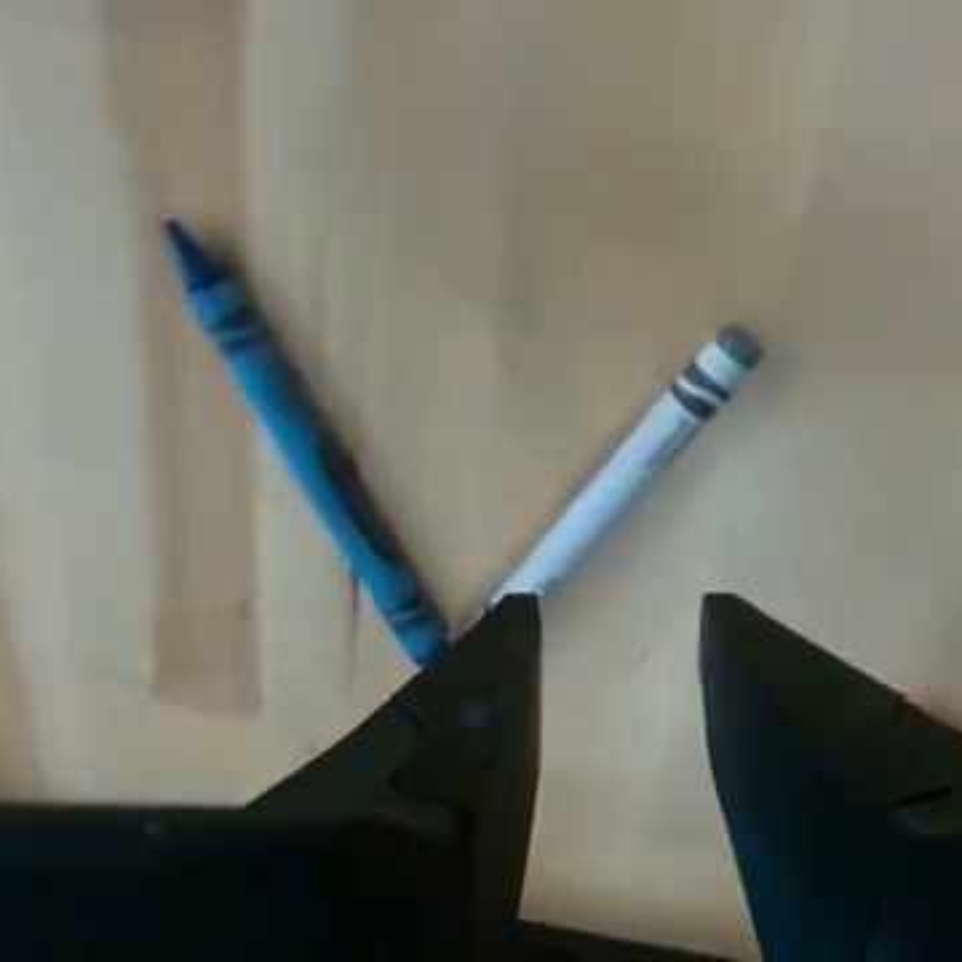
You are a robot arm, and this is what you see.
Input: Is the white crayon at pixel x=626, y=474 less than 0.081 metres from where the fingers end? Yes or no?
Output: yes
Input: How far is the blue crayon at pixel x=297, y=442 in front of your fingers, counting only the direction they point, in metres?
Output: 0.051 metres
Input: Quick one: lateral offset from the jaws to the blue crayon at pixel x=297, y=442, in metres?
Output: left: 0.055 metres
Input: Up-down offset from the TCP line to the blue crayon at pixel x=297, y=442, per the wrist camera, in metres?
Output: up: 0.011 metres
